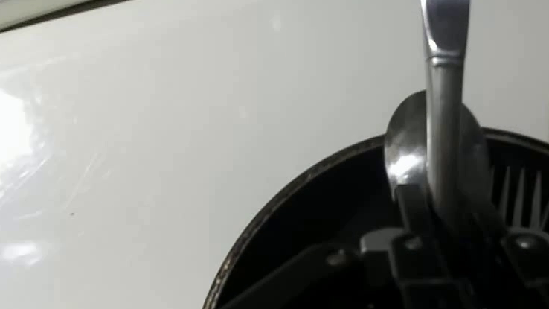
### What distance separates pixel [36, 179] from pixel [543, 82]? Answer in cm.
roughly 24.0 cm

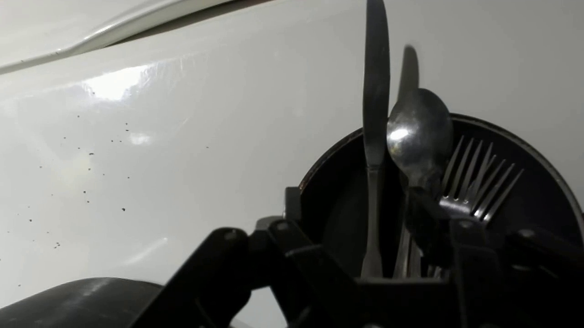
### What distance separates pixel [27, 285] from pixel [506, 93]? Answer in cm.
roughly 39.7 cm

